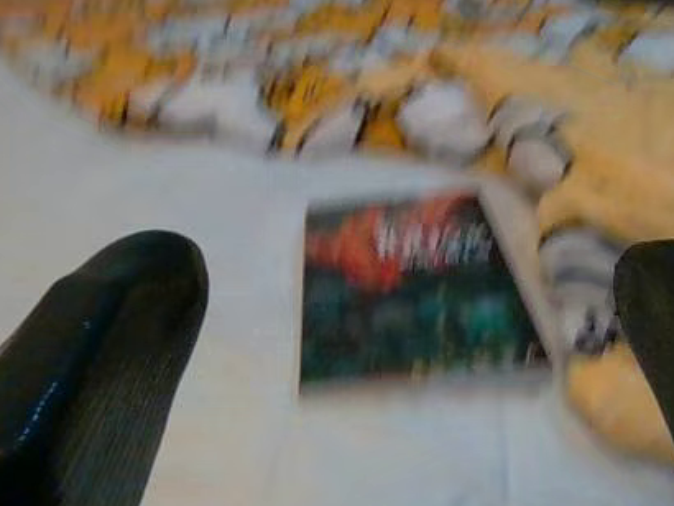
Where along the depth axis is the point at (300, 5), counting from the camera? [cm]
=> 103.4 cm or so.
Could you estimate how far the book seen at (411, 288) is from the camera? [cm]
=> The camera is 44.0 cm from the book seen at (411, 288).
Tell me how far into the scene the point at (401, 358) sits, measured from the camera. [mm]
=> It's 390 mm away.
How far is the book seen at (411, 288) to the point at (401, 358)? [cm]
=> About 6.4 cm, straight-line.
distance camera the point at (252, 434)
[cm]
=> The point at (252, 434) sits about 36.7 cm away.
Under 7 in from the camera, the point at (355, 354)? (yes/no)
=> no
